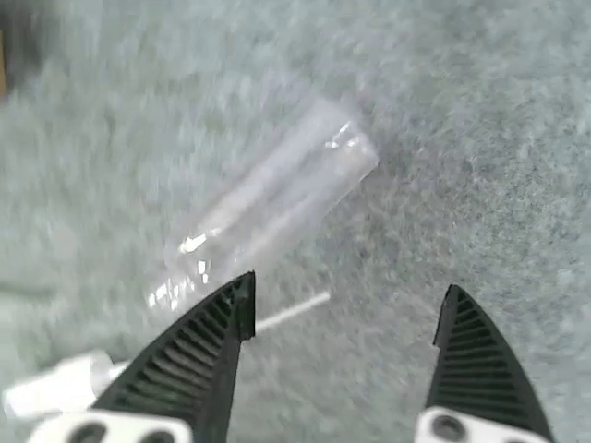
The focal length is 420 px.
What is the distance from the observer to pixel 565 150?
0.214 m

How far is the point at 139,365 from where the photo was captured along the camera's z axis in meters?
0.091

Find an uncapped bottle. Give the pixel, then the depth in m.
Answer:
[268,202], 0.202 m

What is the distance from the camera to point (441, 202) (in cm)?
20.9

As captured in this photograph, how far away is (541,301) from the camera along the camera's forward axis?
0.704 feet

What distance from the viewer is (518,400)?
81mm

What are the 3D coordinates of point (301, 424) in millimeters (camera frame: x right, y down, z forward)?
(-2, 99, 204)

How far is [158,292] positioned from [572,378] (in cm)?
21.4

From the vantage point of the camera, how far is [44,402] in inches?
7.14

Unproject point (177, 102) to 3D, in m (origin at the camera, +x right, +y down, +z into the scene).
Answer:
(-0.060, -0.057, 0.198)

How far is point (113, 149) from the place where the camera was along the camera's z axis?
196mm

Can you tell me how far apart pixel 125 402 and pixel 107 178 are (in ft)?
0.457

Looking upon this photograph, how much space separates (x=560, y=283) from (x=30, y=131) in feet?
0.883

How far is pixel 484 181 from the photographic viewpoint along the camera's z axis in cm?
21.0

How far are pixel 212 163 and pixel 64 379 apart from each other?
11.5 cm
